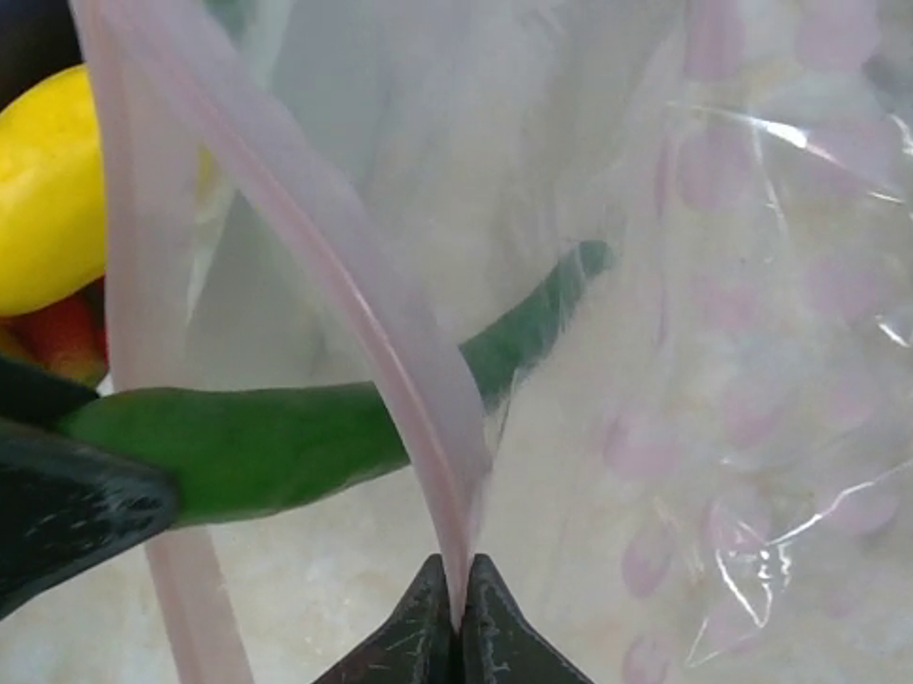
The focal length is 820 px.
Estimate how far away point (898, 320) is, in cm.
28.6
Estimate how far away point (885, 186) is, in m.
0.287
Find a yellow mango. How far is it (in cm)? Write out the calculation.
Pixel: (12, 222)
Edges: (1, 114), (21, 313)
Span in the image = √((21 - 1)² + (313 - 114)²) = 200 px
True span ≈ 6.2 cm
Distance from the camera = focal length · true span / span in the image = 820 · 6.2 / 200 = 25.4 cm
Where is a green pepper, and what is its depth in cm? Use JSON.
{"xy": [261, 452], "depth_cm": 16.7}
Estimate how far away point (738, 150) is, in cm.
30.4
